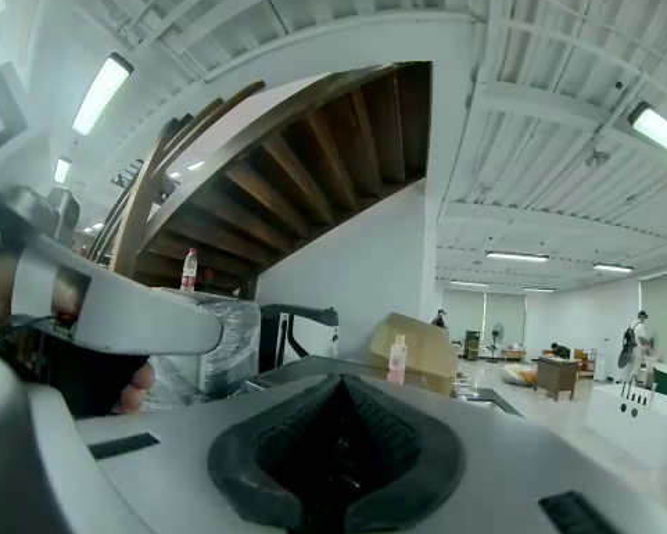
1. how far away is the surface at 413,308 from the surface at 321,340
3.0 ft
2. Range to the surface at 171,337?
0.3 ft
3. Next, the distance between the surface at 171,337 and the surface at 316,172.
5.3 ft
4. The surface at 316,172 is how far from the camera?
5.0 ft
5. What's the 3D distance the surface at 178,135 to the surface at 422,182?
7.3 ft
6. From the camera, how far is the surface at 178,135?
4.0 ft
